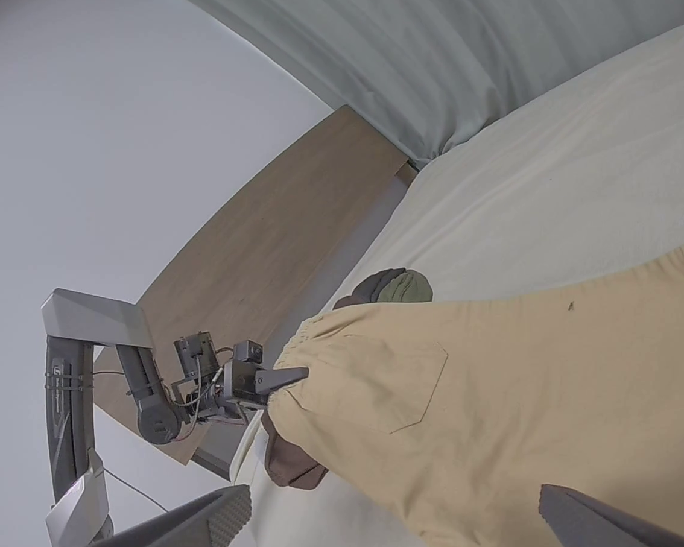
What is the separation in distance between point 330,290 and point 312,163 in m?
0.513

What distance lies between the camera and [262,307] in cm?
101.2

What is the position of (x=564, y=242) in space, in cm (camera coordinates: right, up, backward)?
(26.7, 4.8, -32.6)

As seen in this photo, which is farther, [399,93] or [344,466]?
[399,93]

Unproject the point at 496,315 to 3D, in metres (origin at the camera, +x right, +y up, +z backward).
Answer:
(0.154, -0.039, -0.286)

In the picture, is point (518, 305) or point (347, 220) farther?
point (347, 220)

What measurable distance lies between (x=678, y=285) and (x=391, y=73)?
52.72 inches

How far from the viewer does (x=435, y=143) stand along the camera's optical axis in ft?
4.321

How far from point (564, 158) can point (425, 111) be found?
2.986 feet

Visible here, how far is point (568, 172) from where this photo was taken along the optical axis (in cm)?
42.4

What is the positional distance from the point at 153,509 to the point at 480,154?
4.979 ft

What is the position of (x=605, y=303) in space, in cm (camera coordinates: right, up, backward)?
(21.7, -1.6, -20.4)

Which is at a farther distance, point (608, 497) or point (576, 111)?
point (576, 111)

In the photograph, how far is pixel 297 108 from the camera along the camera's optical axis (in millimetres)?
1373

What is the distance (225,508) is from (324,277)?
42.64 inches

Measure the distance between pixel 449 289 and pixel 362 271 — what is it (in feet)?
1.629

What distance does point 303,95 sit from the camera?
141.0 centimetres

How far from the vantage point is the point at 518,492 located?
0.140 meters

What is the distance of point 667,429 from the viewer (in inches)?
4.17

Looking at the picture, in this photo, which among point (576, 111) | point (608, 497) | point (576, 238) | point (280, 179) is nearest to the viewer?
point (608, 497)

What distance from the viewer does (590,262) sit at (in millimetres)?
269

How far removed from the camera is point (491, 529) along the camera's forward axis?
136 mm

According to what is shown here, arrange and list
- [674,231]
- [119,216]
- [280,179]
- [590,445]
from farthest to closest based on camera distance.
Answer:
[280,179], [119,216], [674,231], [590,445]
